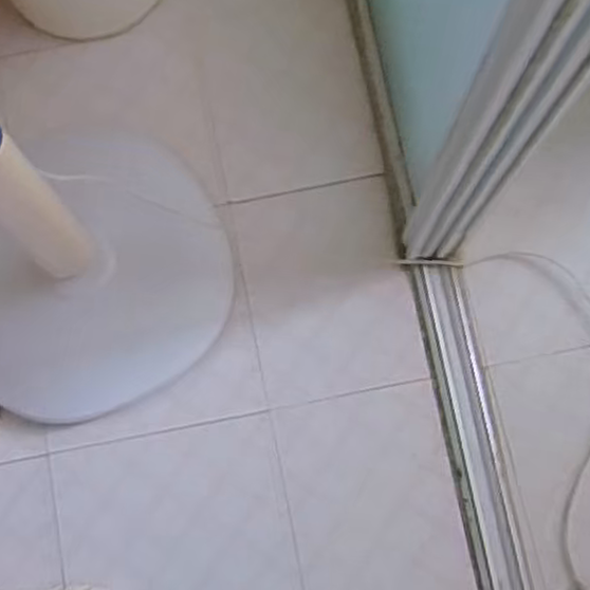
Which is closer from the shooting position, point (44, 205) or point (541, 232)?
point (44, 205)

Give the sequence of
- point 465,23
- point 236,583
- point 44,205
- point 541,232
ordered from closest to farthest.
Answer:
1. point 44,205
2. point 236,583
3. point 541,232
4. point 465,23

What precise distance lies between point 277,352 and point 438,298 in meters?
0.230

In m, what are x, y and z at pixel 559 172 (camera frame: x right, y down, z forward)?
(0.382, -0.176, 1.105)

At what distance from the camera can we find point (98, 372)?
3.244 ft

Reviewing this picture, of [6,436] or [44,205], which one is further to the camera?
[6,436]

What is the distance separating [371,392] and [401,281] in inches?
6.11

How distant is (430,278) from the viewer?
102.9cm

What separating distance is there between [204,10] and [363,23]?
0.242 meters

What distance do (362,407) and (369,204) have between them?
0.933ft

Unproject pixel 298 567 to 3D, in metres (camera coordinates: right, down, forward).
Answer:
(0.005, 0.349, 0.959)

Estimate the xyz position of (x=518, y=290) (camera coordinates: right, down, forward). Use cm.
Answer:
(30.4, -0.6, 103.7)

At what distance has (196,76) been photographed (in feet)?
3.721

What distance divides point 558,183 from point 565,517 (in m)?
0.465

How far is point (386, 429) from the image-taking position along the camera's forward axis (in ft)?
3.281

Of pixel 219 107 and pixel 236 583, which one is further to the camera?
pixel 219 107

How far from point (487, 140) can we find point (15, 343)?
64.8 centimetres

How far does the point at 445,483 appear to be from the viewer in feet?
3.220

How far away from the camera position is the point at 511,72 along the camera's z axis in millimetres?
561

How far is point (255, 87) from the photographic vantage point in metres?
1.131

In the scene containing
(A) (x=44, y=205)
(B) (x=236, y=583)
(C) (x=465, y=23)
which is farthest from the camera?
(C) (x=465, y=23)

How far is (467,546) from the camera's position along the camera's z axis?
0.963 metres

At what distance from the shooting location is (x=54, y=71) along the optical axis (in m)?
1.119
